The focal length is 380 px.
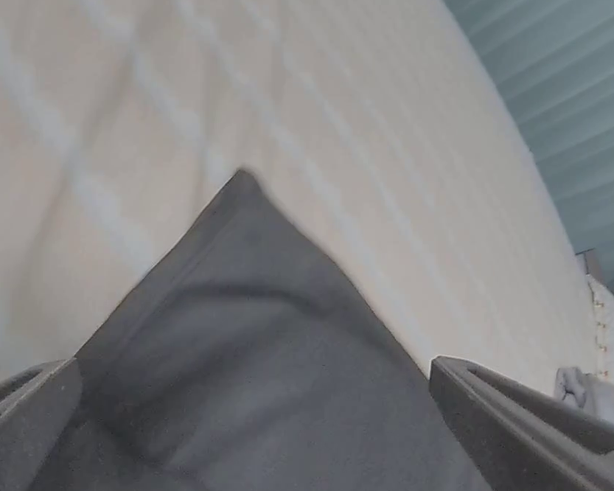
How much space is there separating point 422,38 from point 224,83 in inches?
22.64

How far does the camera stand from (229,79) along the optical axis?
26.3 cm

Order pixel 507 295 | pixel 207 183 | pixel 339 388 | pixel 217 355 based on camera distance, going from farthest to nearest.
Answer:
pixel 507 295
pixel 339 388
pixel 207 183
pixel 217 355

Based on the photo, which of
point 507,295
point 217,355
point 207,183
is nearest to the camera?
point 217,355

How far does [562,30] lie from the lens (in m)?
1.14

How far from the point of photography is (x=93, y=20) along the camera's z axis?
190 millimetres

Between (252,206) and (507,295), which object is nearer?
(252,206)

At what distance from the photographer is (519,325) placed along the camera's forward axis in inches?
22.85

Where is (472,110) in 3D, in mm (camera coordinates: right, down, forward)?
(357, -274, 748)

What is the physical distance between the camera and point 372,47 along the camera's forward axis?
47.2 centimetres

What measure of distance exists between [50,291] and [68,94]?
0.350 feet

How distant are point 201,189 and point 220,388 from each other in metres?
0.11

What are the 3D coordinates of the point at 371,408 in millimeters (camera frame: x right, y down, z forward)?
(49, 120, 276)

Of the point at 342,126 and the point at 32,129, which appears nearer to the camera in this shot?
the point at 32,129

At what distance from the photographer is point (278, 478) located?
206 millimetres

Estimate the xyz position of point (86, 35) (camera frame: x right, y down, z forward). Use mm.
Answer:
(-133, -125, 185)

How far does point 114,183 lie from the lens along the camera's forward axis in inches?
7.21

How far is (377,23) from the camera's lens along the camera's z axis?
51.9 cm

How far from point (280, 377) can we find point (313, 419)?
0.127 feet

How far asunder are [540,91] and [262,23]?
1434 mm

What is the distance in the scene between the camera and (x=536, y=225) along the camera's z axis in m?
0.88

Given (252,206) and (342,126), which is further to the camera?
(342,126)

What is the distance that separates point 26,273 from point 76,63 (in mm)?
123
